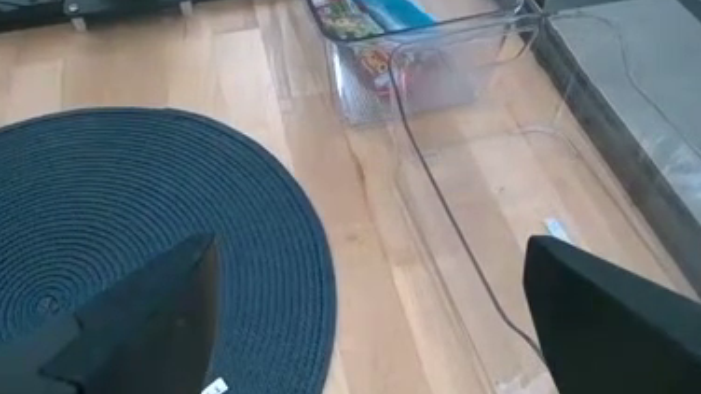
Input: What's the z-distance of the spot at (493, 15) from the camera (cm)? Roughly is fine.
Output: Around 44 cm.
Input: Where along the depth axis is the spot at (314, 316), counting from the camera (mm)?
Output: It's about 400 mm away.
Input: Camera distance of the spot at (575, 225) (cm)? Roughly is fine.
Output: Around 45 cm.
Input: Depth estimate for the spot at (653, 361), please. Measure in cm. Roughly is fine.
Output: 8 cm, roughly.
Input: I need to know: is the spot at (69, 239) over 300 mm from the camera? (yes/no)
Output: Yes.
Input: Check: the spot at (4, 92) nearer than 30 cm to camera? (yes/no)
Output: No.
